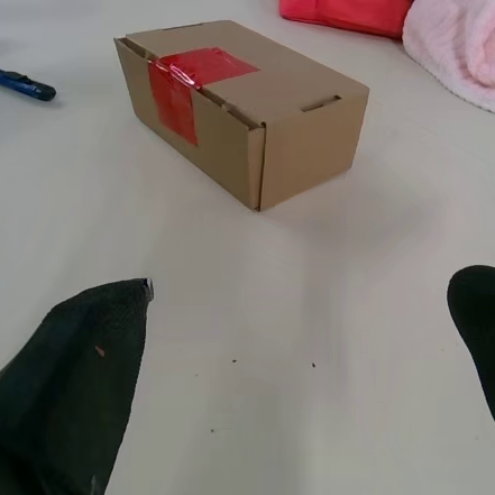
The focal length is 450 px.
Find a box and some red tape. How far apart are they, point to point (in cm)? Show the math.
Box: at (262, 117), depth ≈ 23.5 cm
Red tape: at (182, 73), depth ≈ 26.2 cm
Offset across the image ≈ 5.9 cm
Depth offset = 26.2 − 23.5 = 2.7 cm
Straight-line distance = √(offset across the image² + depth offset²) = √(5.9² + 2.7²) = 6.5 cm
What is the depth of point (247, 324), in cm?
20.5
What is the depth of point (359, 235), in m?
0.268
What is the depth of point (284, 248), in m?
0.250
